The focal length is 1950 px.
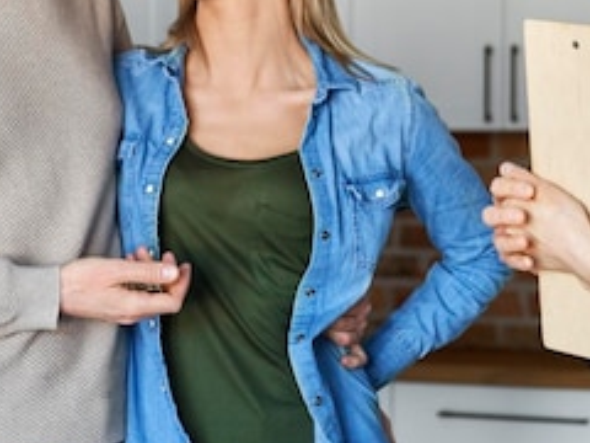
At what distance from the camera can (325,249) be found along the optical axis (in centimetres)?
219

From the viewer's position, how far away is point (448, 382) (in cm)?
433

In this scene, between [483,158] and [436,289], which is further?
[483,158]

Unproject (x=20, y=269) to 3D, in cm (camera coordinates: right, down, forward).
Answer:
(-27, 5, 192)

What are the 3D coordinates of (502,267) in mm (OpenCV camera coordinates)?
(257, 56, 2416)

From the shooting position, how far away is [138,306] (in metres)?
1.92

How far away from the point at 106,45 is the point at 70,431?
469 millimetres

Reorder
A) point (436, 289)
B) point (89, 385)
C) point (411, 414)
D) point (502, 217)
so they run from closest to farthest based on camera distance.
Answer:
point (502, 217)
point (89, 385)
point (436, 289)
point (411, 414)

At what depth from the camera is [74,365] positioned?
203 cm

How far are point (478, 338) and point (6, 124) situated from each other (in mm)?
3108

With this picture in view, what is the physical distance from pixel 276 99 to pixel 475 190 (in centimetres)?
28

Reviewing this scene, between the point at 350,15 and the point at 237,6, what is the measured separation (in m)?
2.45

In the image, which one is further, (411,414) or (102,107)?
(411,414)

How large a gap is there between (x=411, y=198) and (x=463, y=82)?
2.27 m

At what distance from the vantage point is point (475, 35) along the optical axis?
4.60 m

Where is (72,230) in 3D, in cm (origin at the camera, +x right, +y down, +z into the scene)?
(-23, 1, 202)

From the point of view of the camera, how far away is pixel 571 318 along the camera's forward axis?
67.1 inches

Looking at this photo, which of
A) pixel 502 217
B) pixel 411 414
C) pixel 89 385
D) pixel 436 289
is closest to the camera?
pixel 502 217

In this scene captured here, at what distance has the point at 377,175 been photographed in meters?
2.26

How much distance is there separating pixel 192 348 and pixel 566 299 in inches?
23.1

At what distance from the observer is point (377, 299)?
4.99 meters

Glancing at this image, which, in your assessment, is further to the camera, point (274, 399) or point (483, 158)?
point (483, 158)

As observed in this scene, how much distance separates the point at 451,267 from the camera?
7.96 feet
